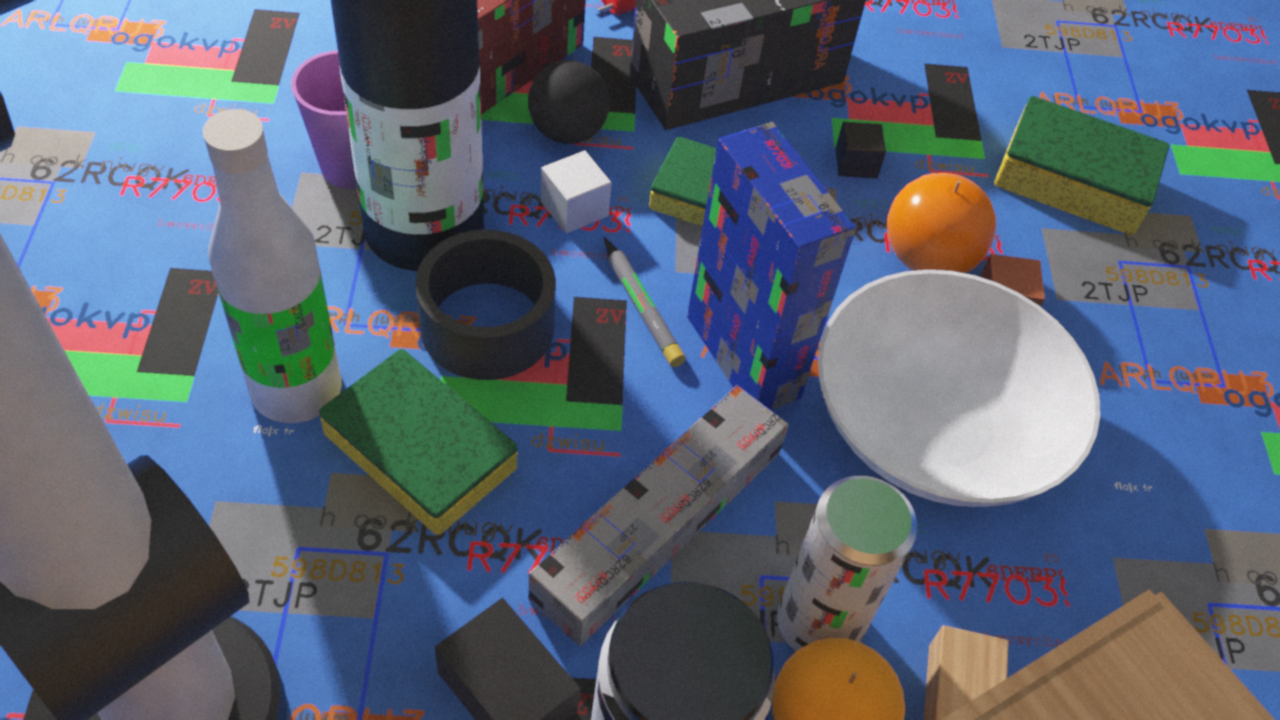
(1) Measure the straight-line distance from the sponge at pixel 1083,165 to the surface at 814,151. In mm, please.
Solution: Just about 205 mm.
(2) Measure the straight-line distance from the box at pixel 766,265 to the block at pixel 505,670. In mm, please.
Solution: Just about 279 mm.
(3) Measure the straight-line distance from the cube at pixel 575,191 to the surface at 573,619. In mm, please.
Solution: Just about 329 mm.
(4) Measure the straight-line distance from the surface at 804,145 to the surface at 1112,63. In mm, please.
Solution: Just about 309 mm.
